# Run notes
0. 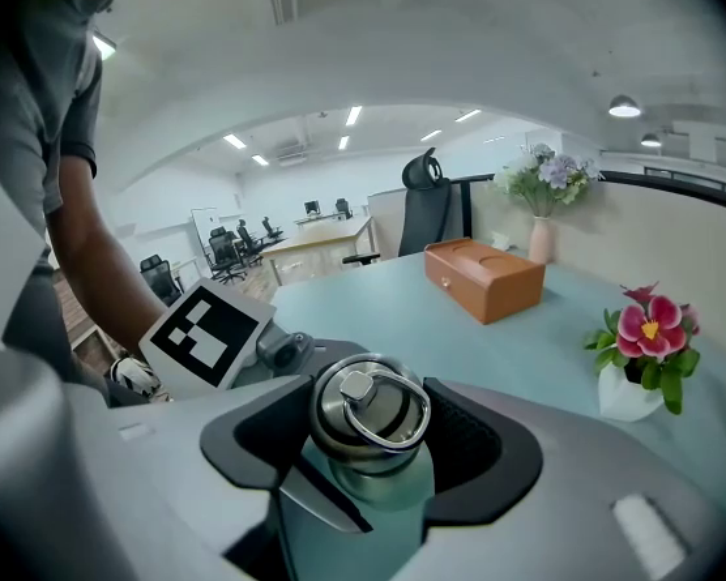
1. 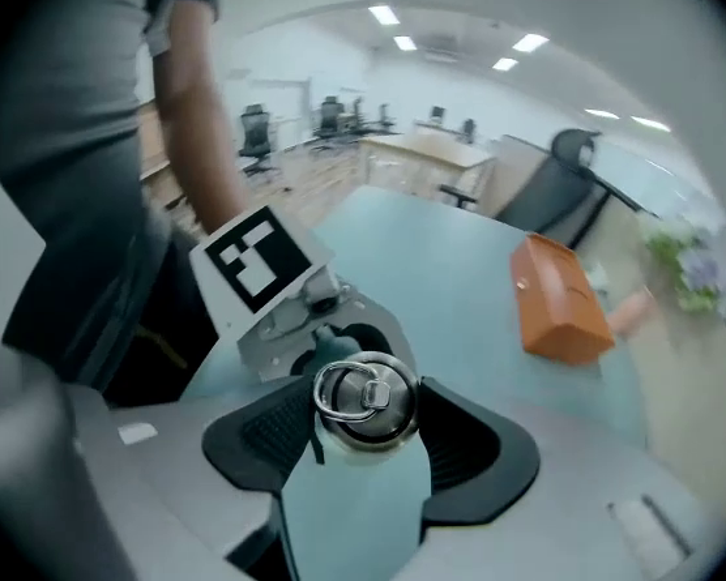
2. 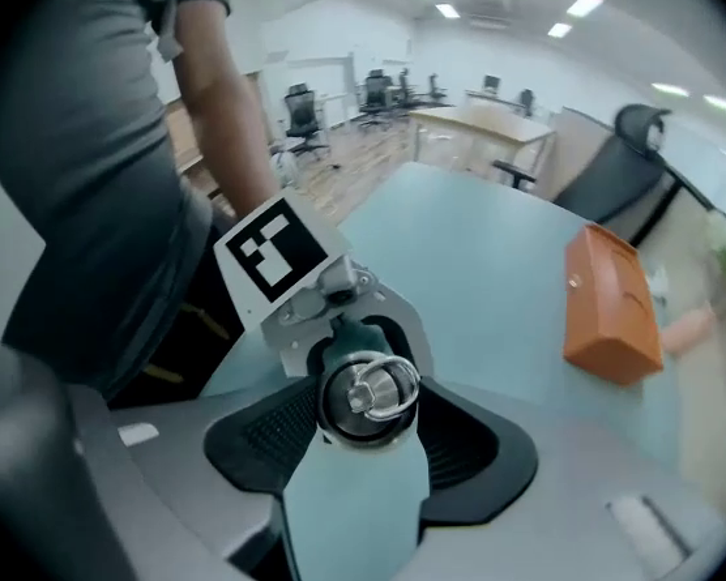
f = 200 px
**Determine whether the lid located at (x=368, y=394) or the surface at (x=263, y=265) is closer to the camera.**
I'd say the lid located at (x=368, y=394).

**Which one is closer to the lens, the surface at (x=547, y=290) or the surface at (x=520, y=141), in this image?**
The surface at (x=547, y=290).

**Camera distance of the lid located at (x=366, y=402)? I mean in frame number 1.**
0.09m from the camera.

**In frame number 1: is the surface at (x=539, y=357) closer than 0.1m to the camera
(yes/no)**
No

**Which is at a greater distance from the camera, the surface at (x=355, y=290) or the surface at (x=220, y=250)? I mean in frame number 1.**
The surface at (x=355, y=290) is the more distant one.

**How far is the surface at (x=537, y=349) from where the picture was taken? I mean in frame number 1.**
Roughly 0.24m.

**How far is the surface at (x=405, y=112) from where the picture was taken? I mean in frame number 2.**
I'd estimate 3.56m.

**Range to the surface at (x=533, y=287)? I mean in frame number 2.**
Close to 0.26m.

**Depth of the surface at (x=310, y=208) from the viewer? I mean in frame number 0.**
5.41m, roughly.

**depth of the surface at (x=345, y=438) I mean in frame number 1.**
I'd estimate 0.09m.

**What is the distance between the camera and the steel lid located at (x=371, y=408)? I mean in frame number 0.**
Roughly 0.09m from the viewpoint.

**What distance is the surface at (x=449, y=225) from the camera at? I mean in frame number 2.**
Somewhere near 0.36m.

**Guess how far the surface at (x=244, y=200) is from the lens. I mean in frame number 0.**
5.54m, roughly.

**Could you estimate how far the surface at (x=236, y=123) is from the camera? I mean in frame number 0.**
Its depth is about 1.66m.

